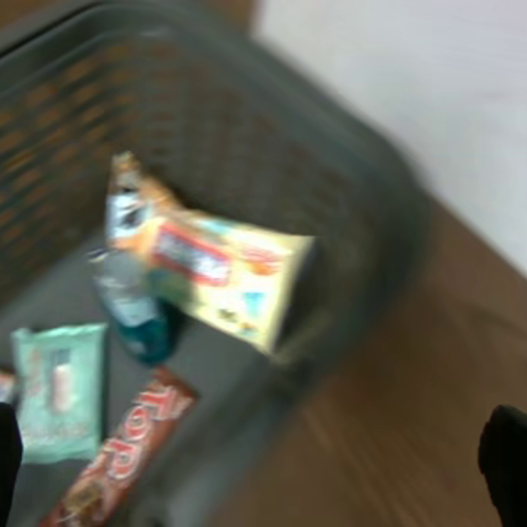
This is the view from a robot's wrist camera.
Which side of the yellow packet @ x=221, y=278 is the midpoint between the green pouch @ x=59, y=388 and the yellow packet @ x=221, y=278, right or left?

left

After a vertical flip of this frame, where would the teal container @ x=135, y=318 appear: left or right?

left

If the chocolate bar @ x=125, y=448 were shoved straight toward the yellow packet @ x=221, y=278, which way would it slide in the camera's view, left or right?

right

